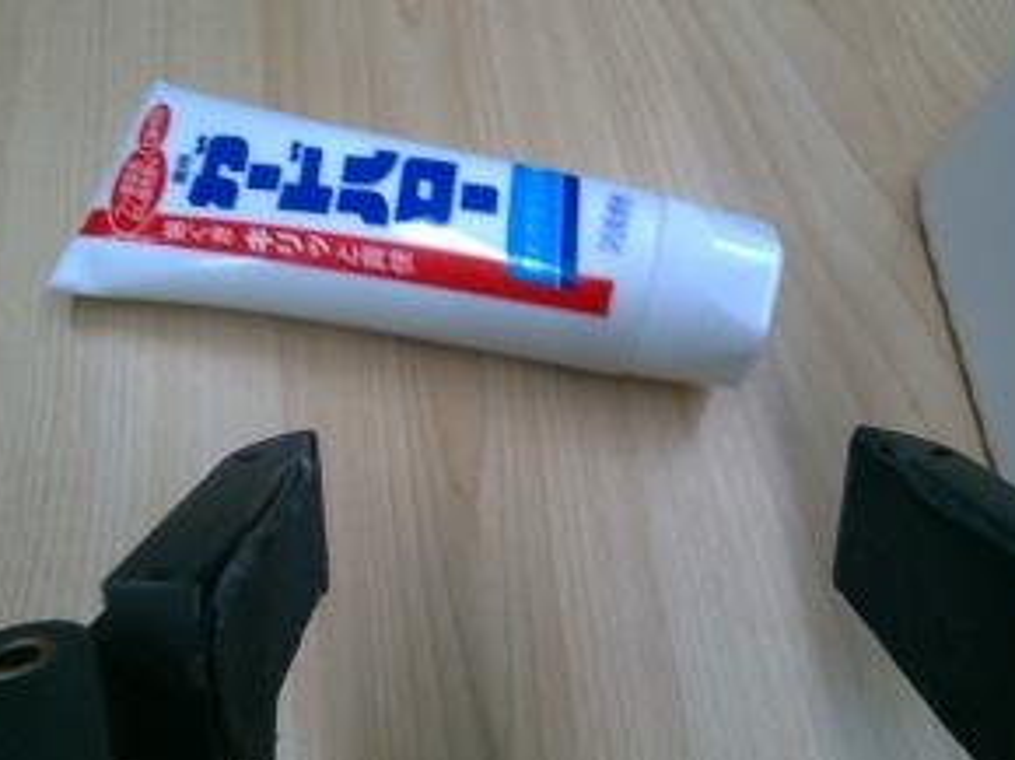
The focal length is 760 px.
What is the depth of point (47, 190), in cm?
18.2
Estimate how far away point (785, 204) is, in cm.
20.7
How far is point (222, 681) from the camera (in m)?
0.065
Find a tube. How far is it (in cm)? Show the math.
Pixel: (421, 229)
Opposite edges: (99, 185), (778, 284)
Apparent size = sqrt((778 - 99)**2 + (284 - 185)**2) = 686 px
Physical size ~ 14.9 cm
Depth = focal length * physical size / apparent size = 760 * 14.9 / 686 = 16.5 cm
